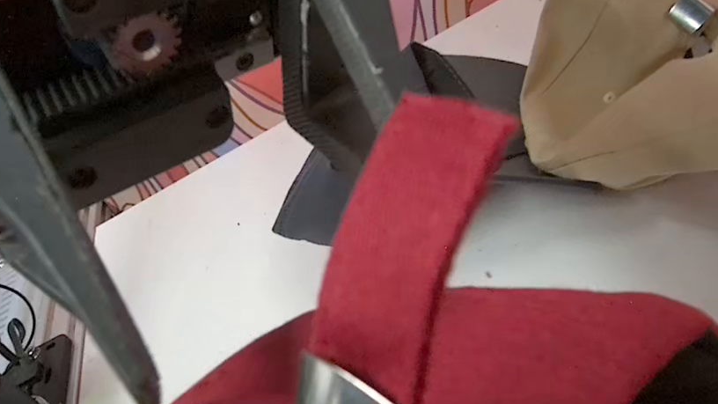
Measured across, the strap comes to 0.016 m.
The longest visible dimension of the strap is 0.037 m.
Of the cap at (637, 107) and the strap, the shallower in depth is the strap.
